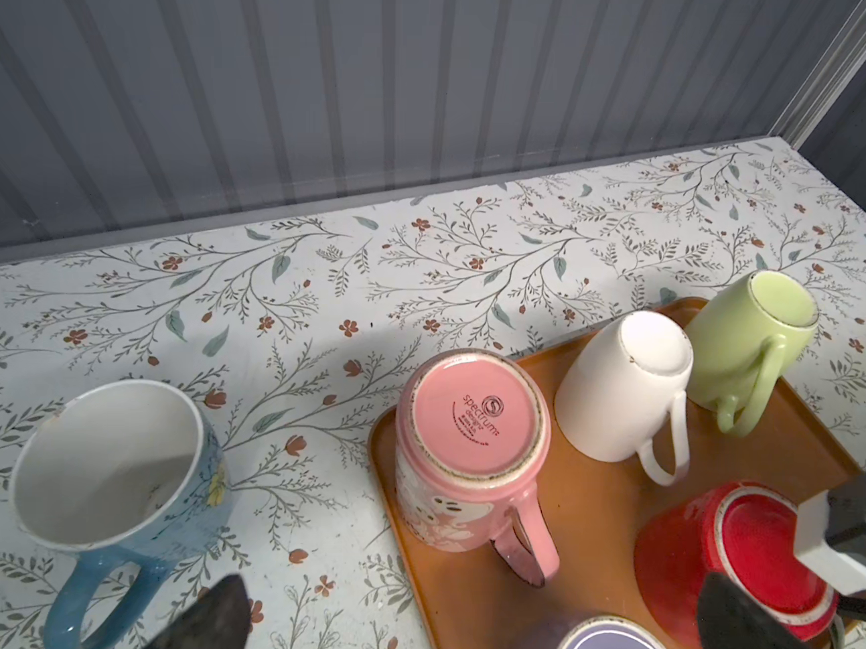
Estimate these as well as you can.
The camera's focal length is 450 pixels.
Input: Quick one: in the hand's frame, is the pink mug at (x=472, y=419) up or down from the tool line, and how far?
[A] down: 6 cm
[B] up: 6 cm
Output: [A]
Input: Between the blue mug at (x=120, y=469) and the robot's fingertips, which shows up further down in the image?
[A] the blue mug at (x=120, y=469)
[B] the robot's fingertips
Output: [B]
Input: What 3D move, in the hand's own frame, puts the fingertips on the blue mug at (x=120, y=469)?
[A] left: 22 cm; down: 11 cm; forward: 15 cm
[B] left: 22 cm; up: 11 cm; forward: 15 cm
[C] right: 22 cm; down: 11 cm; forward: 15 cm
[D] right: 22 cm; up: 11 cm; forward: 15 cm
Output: [A]
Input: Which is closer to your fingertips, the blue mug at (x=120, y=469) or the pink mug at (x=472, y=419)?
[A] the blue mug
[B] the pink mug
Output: [B]
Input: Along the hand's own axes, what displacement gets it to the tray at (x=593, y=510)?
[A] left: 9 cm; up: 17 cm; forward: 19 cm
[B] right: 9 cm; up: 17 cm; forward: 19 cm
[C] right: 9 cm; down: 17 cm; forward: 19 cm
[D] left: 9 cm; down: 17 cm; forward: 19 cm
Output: [C]
